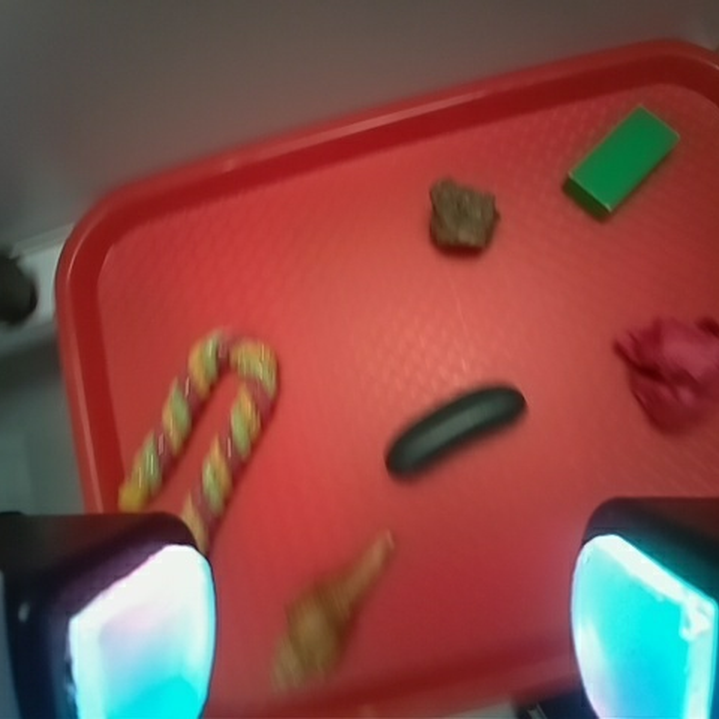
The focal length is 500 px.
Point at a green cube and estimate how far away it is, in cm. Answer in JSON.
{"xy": [643, 141], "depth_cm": 25.5}
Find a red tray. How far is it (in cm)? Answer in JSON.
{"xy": [289, 240], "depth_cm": 27.7}
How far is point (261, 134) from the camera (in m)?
0.274
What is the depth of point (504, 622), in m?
0.240
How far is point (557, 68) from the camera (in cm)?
26.4
